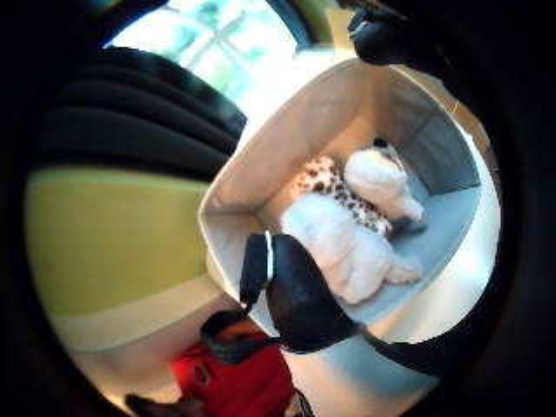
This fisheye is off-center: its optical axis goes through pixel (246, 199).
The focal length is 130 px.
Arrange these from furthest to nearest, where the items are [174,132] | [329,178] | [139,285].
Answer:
1. [174,132]
2. [139,285]
3. [329,178]

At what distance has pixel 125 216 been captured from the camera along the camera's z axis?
24.6 centimetres

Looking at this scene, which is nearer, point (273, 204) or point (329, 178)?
point (329, 178)

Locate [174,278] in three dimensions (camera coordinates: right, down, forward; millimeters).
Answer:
(-247, 272, 382)

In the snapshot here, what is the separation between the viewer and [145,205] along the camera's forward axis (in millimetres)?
282

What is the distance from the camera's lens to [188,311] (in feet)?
0.991

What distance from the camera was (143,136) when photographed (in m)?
0.338

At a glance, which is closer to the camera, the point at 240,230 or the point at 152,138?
the point at 240,230

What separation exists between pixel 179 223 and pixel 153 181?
0.466 ft

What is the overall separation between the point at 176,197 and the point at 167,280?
283 millimetres

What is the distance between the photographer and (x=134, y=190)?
25.6 centimetres

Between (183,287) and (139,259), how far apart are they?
198mm

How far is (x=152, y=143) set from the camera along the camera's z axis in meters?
0.370

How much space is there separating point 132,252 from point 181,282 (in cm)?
22.4

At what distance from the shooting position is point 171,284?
0.372 m

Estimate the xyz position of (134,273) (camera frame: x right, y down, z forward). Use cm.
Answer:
(-30.9, 20.5, 26.8)

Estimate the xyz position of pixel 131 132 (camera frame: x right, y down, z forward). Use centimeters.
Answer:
(-36.0, -20.9, 30.5)

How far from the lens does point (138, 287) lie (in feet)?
0.898

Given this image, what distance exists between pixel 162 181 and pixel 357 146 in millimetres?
475

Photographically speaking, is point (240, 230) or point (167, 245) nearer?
point (240, 230)

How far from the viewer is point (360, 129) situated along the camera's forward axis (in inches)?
7.93

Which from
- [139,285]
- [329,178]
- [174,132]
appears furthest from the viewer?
[174,132]

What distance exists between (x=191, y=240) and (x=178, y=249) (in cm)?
5.5
